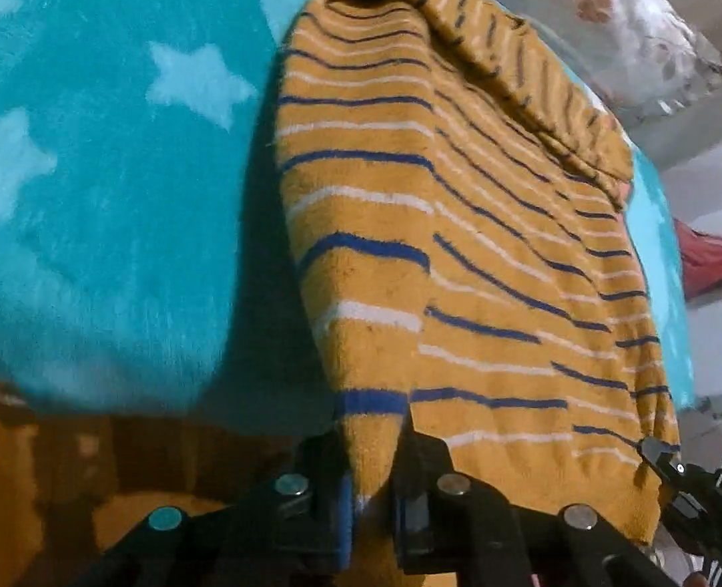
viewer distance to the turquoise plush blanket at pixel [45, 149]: 12 centimetres
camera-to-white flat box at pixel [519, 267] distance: white flat box not found
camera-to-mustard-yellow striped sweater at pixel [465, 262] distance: 20 centimetres
